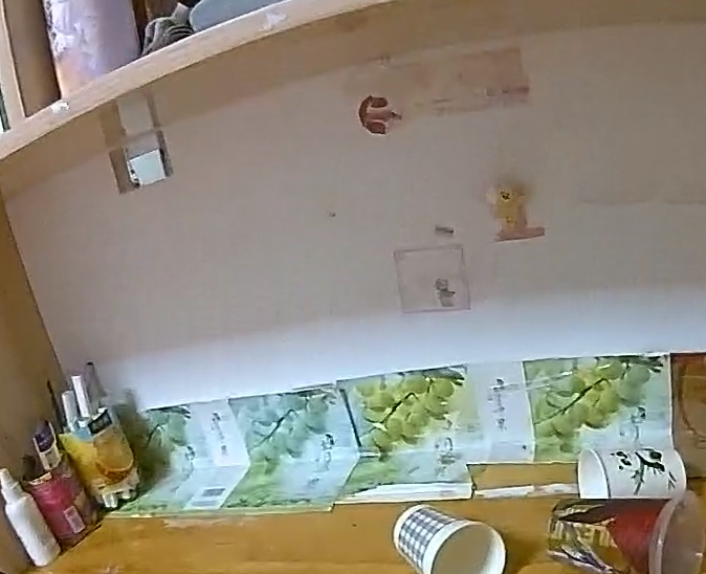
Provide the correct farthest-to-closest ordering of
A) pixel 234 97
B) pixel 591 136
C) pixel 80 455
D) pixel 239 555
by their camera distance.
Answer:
pixel 80 455 → pixel 234 97 → pixel 239 555 → pixel 591 136

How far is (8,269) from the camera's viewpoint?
0.800 m

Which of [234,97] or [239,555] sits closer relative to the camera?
[239,555]

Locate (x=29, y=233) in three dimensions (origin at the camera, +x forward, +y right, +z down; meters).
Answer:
(0.809, -0.437, -0.102)

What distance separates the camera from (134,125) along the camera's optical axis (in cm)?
71.4

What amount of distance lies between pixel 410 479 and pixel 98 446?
40.5 centimetres

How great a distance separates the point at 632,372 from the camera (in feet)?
2.023

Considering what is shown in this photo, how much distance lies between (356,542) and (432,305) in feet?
0.829

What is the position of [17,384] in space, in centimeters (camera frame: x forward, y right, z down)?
(77.8, -45.0, 9.7)

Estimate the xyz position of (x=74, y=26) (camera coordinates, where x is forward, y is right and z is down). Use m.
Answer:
(0.395, -0.192, -0.192)

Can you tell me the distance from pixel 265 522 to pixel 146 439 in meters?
0.271

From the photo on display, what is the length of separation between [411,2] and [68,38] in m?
0.237

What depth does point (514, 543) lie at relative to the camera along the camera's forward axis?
526 millimetres

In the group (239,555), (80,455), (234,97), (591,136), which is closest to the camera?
(591,136)

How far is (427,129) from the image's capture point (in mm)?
619

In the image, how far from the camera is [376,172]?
649 mm

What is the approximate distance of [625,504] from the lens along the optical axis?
0.432 metres

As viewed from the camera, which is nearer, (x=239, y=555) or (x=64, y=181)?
(x=239, y=555)

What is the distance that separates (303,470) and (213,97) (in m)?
0.446

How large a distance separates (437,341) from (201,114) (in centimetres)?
36.1

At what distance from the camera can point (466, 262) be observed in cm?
64.6

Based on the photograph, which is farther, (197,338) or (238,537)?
(197,338)

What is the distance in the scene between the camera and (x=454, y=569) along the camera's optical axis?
46.6 cm
